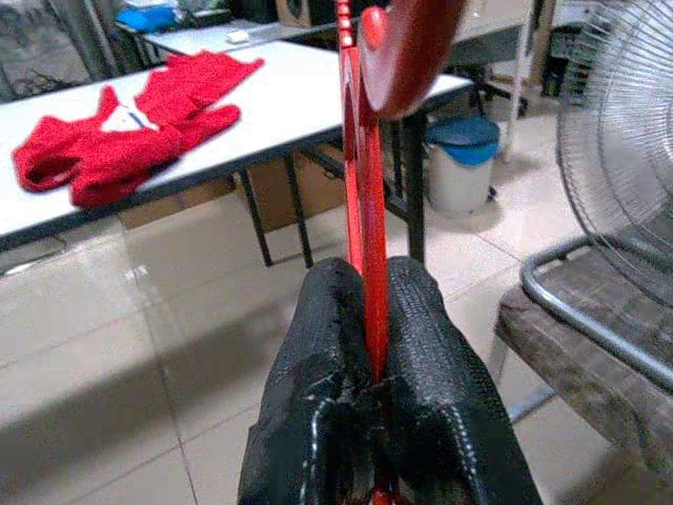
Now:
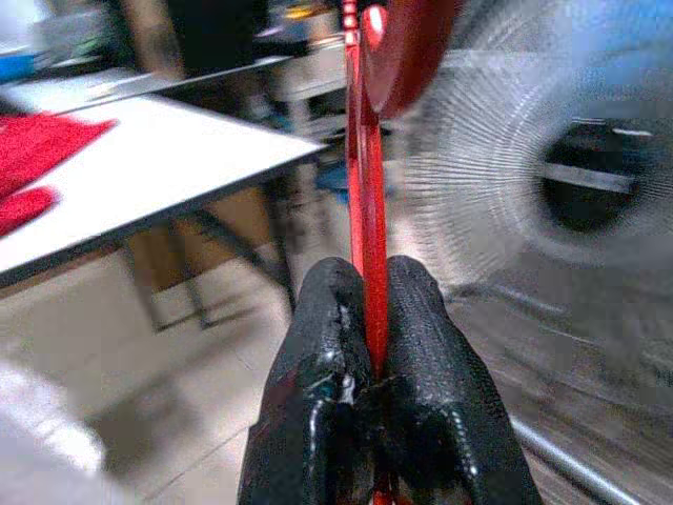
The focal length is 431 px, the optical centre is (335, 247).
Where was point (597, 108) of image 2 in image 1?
out of view
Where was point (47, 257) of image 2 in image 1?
[240, 161]
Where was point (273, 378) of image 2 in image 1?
on the gripper
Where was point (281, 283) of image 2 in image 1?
[405, 220]
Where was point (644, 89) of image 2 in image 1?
out of view
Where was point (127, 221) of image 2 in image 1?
[302, 137]
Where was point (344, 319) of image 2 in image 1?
on the gripper
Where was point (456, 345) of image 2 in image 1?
on the gripper
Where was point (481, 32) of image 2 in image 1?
out of view
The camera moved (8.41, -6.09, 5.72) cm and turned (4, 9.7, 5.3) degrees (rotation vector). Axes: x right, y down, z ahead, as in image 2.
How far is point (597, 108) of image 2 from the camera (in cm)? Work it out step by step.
Same point in image 1: out of view, so can't triangulate
Estimated depth ≈ 36.0 cm
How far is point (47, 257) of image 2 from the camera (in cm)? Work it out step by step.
Same point in image 1: (240, 161)
Lens distortion: small
Without the rotation = (240, 161) rotated by (-4, -9.7, -5.3) degrees = (155, 201)
Disparity in x = 155 − 47 = 108 px
Pixels from centre = 155 − 335 = -180 px
Depth = (focal length × move right − pixels from centre × move ahead) / disparity = (431 × 8.41 − (-180) × 5.72) / 108 = (3624.71 − (-1029.6)) / 108 = 4654.31 / 108 = 43.1 cm
